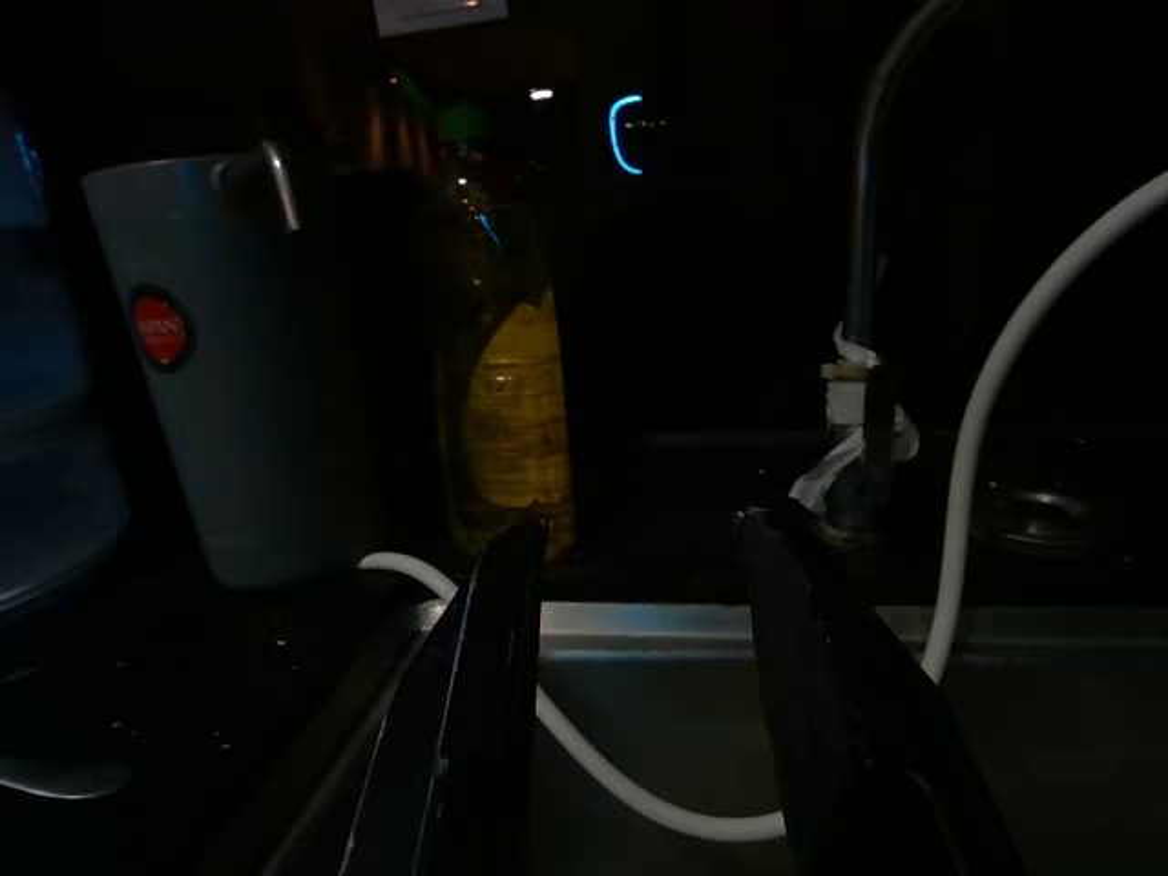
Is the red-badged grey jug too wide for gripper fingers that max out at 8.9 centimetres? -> yes
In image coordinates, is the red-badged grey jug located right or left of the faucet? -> left
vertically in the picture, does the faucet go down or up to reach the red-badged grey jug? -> up
